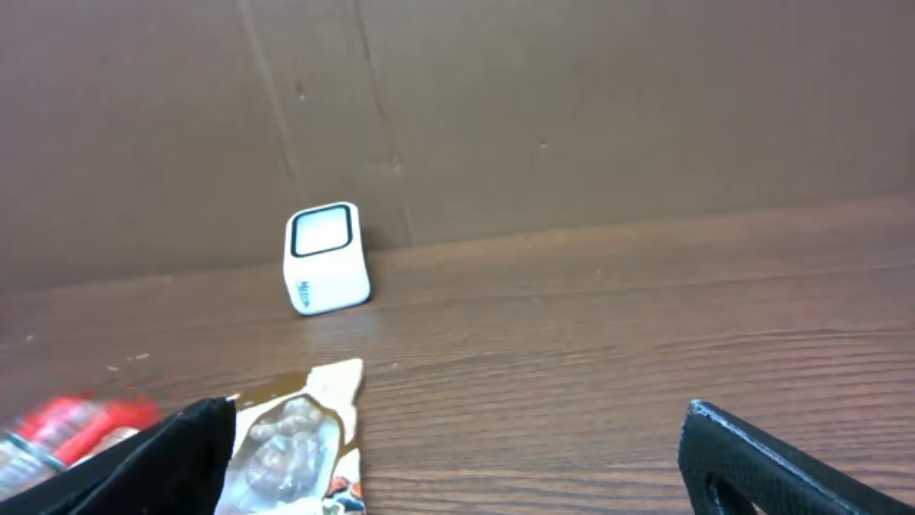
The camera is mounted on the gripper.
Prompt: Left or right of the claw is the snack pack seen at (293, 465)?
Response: Left

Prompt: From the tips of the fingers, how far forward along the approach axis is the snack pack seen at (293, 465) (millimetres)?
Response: 149 mm

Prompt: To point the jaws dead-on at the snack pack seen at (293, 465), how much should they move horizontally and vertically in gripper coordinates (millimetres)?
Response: Left by 107 mm / down by 183 mm

